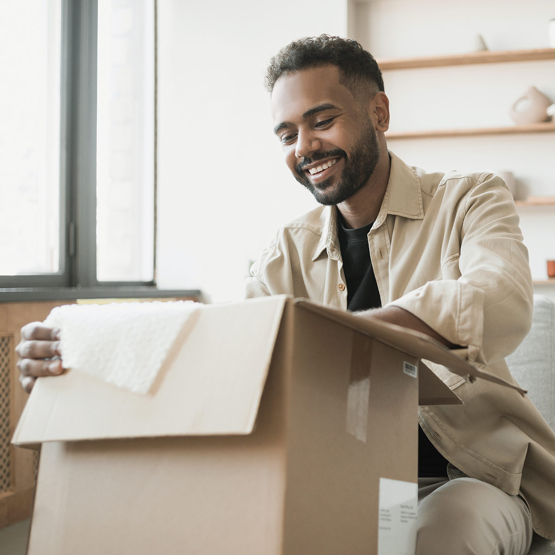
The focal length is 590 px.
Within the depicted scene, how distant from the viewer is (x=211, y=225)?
2.84 metres

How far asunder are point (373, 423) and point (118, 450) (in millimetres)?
250

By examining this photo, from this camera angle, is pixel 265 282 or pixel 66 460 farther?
pixel 265 282

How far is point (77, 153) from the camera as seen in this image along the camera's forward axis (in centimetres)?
238

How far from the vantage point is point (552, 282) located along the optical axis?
269 centimetres

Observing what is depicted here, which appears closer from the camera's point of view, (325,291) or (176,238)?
(325,291)

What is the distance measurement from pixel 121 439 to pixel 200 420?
0.10 m

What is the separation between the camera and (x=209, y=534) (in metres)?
0.49

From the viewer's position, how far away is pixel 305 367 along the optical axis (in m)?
0.51

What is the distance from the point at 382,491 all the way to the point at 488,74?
282cm

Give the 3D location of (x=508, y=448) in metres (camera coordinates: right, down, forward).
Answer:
(0.37, 0.27, 0.94)

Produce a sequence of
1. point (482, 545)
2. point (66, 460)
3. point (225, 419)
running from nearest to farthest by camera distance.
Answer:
point (225, 419), point (66, 460), point (482, 545)

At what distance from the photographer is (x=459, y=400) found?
0.76 metres

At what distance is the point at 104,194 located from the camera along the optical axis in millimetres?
2551

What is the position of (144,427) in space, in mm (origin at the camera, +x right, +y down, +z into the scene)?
(-115, 130, 510)

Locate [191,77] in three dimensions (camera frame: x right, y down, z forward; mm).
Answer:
(-422, -984, 2891)

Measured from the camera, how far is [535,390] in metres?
1.30

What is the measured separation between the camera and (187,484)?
510 mm

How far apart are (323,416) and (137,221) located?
250 cm

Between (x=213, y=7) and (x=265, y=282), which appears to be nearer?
(x=265, y=282)

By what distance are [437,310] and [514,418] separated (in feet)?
1.49

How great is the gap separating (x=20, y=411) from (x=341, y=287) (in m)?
1.13

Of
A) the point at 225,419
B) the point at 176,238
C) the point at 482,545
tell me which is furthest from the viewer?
the point at 176,238
